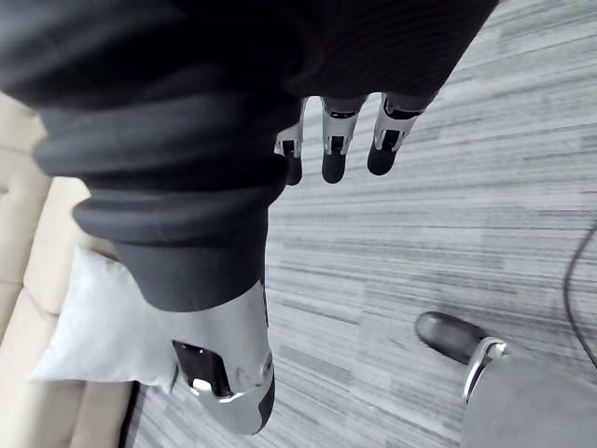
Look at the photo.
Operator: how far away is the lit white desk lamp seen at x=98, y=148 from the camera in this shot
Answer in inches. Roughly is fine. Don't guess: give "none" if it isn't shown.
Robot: none
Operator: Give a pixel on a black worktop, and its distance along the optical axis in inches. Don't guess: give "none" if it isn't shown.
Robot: none
